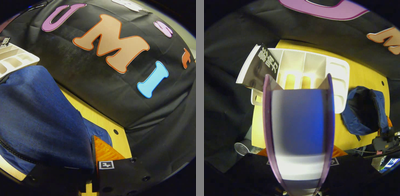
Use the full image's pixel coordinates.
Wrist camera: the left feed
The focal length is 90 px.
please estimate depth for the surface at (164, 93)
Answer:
536 mm
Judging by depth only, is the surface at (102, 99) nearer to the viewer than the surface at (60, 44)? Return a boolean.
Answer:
False
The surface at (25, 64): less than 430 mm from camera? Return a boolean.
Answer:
True
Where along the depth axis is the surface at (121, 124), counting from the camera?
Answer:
664 mm
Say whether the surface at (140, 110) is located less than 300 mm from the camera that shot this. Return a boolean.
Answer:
False
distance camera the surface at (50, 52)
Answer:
388 mm
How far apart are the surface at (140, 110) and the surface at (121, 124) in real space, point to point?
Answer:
200 mm
